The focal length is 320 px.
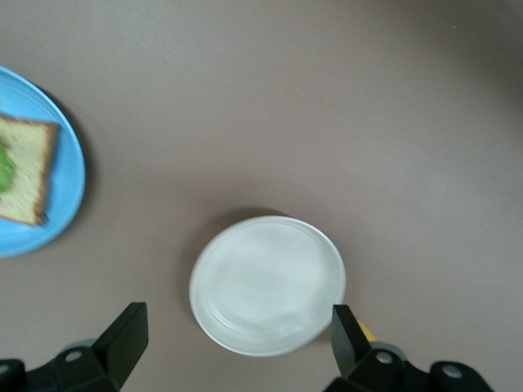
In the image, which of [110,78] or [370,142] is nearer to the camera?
[110,78]

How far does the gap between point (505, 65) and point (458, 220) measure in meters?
0.21

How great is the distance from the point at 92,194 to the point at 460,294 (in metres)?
0.54

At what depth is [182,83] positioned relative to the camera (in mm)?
347

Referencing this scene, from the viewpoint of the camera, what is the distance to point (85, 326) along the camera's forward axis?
40.0cm

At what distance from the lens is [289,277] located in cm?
42.6

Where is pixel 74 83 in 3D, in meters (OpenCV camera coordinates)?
(-0.199, -0.120, 0.330)

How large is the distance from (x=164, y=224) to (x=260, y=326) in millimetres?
192

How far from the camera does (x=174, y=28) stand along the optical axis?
1.090ft

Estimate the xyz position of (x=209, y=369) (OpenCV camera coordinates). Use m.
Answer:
(-0.077, 0.245, 0.447)

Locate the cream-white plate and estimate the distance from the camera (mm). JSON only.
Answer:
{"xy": [266, 280], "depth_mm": 421}

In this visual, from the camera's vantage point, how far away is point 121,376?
123 mm

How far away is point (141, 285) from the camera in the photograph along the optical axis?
1.306 feet

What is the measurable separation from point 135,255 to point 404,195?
360 millimetres

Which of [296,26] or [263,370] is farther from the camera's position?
[263,370]

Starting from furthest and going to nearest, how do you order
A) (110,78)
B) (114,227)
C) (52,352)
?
(52,352) > (114,227) > (110,78)

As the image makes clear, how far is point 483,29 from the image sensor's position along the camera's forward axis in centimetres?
38.7

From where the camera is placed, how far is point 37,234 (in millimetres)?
344
